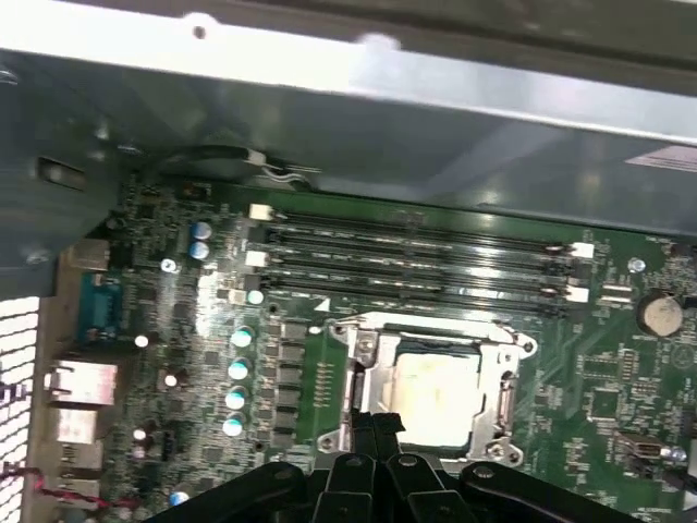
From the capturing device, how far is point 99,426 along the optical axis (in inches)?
6.99

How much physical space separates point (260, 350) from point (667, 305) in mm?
201

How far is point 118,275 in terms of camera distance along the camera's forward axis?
19.8 cm

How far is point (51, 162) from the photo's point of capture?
114 millimetres

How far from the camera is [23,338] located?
0.154 metres

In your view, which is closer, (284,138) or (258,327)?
(284,138)

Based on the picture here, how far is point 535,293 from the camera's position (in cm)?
21.1

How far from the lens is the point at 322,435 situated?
0.207 meters

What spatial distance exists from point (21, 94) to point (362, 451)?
0.121 meters

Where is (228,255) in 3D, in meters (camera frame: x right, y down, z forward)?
(-0.055, -0.005, 0.202)

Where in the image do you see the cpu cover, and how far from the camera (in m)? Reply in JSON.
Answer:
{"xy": [365, 351], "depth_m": 0.202}

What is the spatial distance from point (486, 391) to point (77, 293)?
0.620 feet

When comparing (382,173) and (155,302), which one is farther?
(155,302)

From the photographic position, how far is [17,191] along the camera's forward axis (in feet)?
0.353

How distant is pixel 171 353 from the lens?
0.660 ft

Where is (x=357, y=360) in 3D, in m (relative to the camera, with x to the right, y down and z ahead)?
(0.006, 0.044, 0.204)

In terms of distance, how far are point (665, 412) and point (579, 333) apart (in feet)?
0.208

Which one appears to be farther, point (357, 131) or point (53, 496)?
point (53, 496)
